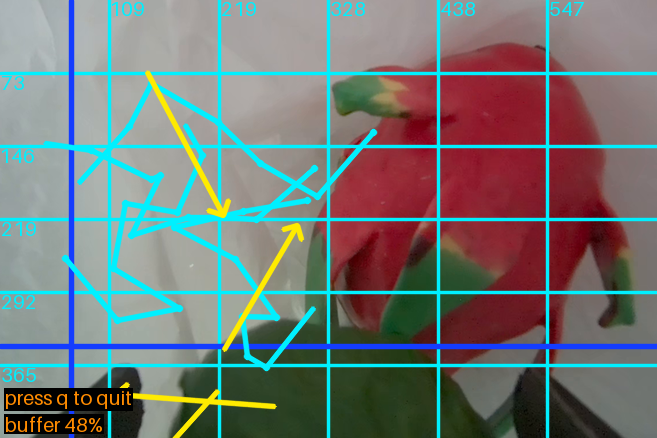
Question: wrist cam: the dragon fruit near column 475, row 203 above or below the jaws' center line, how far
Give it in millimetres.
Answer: Up: 37 mm.

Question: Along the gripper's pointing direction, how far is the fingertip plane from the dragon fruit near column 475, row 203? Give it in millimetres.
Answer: 21 mm.

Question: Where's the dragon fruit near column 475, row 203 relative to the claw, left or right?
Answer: Right.

